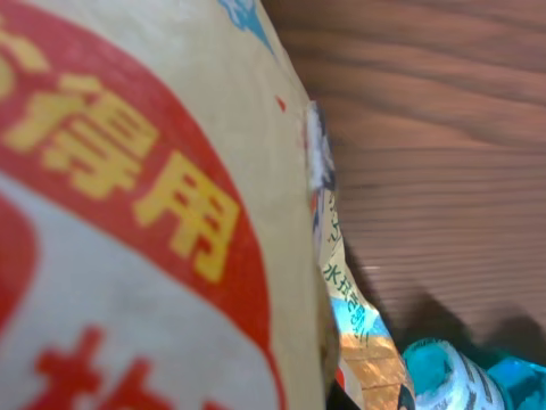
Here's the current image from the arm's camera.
- Estimate, in the real 3D scene, the distance from the spot at (418, 275) to the spot at (476, 100).
- approx. 8.0 centimetres
- Checking: how far is the spot at (472, 377) from the spot at (497, 378)?
- approx. 2.3 centimetres
- distance the spot at (465, 83) and the spot at (484, 295)
- approx. 9.6 centimetres
